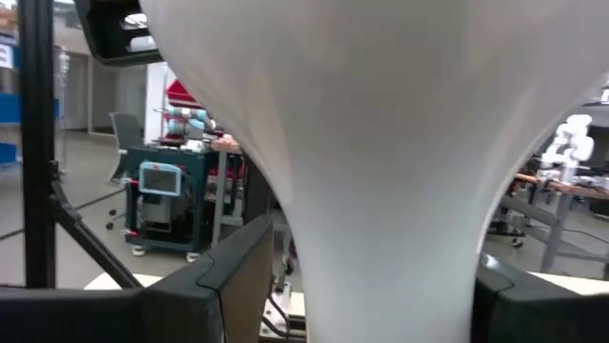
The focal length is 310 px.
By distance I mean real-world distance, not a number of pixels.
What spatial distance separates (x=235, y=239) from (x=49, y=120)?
22.34 inches

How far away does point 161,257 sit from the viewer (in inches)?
88.91

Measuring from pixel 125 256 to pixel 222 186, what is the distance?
2.784ft

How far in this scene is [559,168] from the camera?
2.809 metres

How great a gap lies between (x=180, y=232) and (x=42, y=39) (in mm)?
2187

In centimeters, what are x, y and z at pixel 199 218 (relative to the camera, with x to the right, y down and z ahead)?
(-81.2, 34.4, 232.6)

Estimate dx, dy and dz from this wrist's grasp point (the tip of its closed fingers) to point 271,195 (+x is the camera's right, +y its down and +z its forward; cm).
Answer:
(-6.7, 1.8, 39.5)

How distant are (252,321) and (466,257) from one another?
5.4cm

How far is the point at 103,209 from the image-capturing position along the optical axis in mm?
2886

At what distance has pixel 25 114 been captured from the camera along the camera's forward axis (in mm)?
464

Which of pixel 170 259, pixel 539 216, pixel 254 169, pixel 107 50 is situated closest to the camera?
pixel 107 50

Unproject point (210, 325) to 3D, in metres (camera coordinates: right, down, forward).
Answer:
(-0.017, 0.026, 0.053)

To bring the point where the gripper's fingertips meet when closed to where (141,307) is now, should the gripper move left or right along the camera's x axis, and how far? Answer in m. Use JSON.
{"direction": "left", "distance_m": 0.029}

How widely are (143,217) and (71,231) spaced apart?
205.6cm

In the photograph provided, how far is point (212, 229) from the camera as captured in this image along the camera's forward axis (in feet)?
8.381

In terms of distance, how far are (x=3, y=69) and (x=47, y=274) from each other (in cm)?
371.3

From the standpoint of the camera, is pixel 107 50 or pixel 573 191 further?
pixel 573 191

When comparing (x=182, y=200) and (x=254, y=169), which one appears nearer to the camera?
(x=254, y=169)

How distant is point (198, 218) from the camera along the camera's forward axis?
232.6 centimetres

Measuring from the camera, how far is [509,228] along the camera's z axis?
3.558m

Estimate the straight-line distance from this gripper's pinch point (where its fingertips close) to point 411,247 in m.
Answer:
0.051

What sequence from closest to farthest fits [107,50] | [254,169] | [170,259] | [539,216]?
1. [107,50]
2. [254,169]
3. [170,259]
4. [539,216]

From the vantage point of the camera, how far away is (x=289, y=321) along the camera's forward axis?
0.612 meters

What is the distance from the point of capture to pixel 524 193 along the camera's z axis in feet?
11.100

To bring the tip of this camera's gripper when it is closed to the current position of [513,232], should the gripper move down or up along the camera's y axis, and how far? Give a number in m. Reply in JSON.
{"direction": "down", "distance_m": 0.658}

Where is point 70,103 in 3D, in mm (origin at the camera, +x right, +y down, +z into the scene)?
(-2908, -862, 3750)

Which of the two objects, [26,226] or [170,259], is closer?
[26,226]
